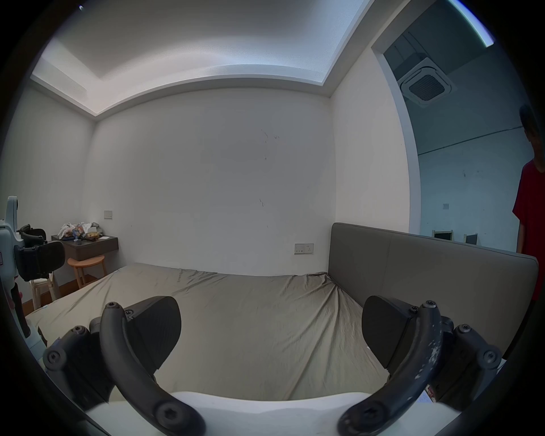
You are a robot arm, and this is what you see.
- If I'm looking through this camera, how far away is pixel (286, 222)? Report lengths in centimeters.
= 139.3
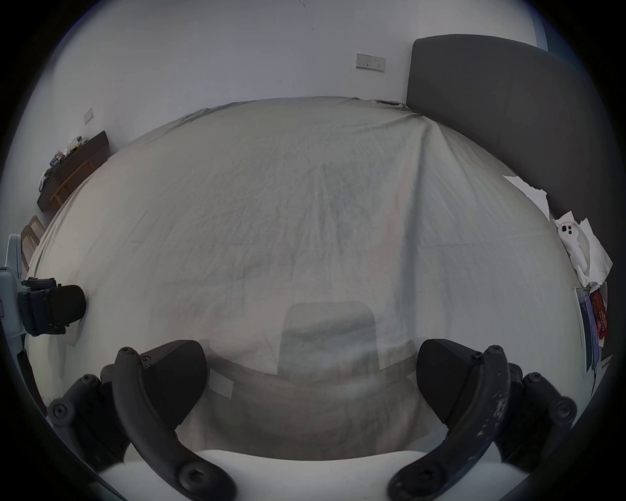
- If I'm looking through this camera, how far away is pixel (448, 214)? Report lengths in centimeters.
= 14.4
